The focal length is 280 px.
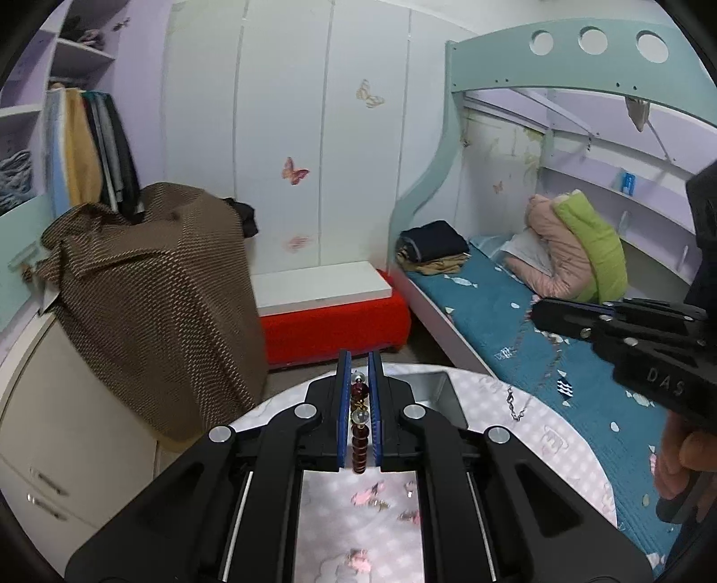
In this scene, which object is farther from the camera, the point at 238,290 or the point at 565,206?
the point at 565,206

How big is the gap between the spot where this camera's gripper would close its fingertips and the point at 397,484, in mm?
230

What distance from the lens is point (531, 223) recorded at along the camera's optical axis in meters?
1.24

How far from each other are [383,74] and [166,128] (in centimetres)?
101.2

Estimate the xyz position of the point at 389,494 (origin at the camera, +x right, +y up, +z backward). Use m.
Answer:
(0.034, -0.229, -0.244)

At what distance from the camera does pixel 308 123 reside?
1043mm

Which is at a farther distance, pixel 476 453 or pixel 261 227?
pixel 261 227

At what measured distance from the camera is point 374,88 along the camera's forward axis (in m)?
1.03

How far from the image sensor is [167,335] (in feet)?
1.66

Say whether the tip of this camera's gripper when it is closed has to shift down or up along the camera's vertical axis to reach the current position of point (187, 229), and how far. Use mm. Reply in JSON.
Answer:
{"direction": "up", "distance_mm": 175}

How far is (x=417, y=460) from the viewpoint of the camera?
65mm

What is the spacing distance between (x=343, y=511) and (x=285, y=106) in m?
1.30

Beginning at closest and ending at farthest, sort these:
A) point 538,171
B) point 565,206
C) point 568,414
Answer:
point 568,414 < point 565,206 < point 538,171

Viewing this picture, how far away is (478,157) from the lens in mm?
1349

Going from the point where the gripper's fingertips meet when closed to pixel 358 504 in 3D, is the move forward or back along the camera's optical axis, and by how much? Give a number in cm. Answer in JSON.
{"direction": "forward", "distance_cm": 10.2}

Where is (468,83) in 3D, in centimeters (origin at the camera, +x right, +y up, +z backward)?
(51.7, 96.5, -95.0)

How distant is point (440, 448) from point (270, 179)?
4.117ft

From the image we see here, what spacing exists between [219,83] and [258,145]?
36.3 cm

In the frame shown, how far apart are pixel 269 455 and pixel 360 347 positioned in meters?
1.26

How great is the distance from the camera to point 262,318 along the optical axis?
3.531 feet

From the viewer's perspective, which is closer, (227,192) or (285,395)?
(285,395)

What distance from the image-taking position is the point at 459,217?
151.4 cm

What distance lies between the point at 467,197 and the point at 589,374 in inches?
45.33

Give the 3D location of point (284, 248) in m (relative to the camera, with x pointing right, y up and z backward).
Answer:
(-0.365, 0.196, -1.305)

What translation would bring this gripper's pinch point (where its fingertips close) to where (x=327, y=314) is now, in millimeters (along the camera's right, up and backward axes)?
(-131, -72, -1008)

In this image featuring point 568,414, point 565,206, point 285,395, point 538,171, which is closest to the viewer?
point 285,395

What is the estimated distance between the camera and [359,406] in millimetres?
116
